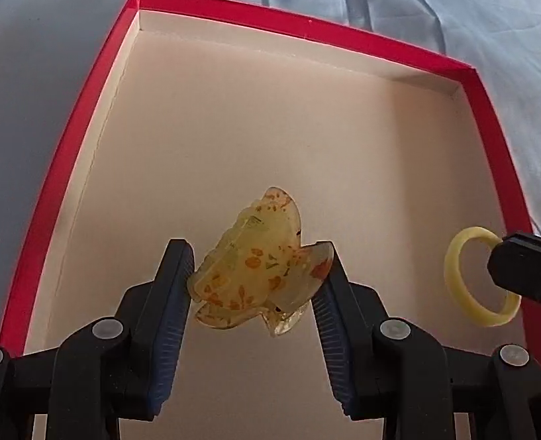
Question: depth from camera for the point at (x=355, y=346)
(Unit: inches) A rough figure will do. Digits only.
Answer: 3

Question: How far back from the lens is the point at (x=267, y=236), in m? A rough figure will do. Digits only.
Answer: 0.11

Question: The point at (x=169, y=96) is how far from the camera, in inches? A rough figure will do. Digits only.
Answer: 7

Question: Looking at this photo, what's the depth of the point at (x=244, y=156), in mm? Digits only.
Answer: 184

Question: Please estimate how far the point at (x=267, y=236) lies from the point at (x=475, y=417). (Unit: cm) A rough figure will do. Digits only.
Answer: 7

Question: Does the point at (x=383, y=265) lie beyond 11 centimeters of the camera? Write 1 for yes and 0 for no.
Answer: 1

